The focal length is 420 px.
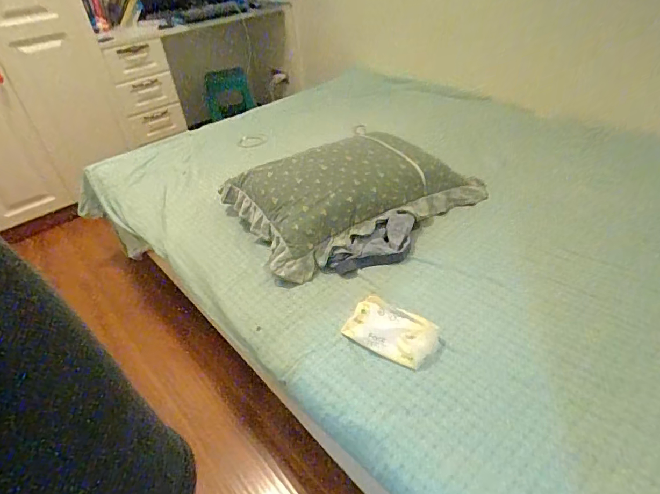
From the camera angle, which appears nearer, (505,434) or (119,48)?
(505,434)

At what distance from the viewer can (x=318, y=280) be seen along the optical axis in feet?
3.339

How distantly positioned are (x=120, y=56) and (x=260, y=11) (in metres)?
0.703

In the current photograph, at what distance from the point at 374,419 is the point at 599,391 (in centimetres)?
40.1

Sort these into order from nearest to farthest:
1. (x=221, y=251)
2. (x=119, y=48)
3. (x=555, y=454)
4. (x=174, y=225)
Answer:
(x=555, y=454) < (x=221, y=251) < (x=174, y=225) < (x=119, y=48)

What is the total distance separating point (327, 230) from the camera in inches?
41.55

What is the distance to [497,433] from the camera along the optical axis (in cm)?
67.5

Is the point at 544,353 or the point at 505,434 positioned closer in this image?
the point at 505,434

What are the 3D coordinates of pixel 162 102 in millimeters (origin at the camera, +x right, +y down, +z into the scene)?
(-873, -753, 2158)

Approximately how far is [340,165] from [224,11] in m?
1.397

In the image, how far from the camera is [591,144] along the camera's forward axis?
1536 mm

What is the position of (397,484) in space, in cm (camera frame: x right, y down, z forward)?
(10.4, 36.5, 63.9)

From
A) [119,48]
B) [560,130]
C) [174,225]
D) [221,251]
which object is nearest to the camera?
[221,251]

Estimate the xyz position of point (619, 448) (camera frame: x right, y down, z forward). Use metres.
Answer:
(0.447, 0.311, 0.641)

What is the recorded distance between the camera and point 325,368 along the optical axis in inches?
31.96

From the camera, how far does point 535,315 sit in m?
0.881

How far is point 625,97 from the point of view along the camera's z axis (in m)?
1.445

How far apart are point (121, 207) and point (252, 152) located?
577mm

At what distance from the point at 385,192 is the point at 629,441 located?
737mm

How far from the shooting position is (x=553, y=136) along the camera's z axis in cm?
160.8

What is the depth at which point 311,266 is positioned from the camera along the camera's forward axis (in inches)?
40.45

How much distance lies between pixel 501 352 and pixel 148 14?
92.67 inches

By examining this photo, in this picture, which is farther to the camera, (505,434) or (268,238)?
(268,238)
